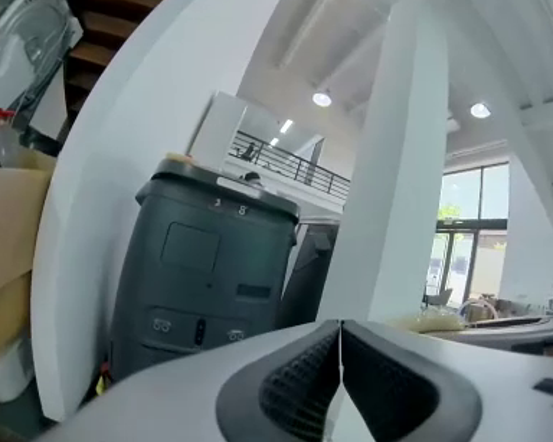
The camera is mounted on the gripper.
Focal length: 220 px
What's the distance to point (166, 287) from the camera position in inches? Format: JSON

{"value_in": 24.9}

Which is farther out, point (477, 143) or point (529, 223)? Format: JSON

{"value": "point (477, 143)"}

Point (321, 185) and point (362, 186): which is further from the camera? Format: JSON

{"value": "point (321, 185)"}

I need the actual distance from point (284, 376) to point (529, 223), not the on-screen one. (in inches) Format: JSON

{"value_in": 242.3}

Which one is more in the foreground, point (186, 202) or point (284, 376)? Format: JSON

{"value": "point (284, 376)"}

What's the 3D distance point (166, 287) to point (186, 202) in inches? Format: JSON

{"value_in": 10.0}

